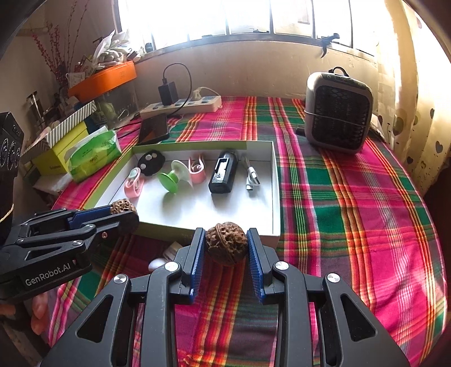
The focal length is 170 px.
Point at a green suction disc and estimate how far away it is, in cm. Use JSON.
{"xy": [168, 180], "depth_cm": 20.9}
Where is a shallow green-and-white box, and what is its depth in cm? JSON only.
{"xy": [168, 217], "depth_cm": 20.1}
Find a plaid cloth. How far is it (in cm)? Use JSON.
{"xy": [356, 218], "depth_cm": 16.6}
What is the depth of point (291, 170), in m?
0.236
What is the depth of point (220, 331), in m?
0.111
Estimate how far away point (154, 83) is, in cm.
53.3
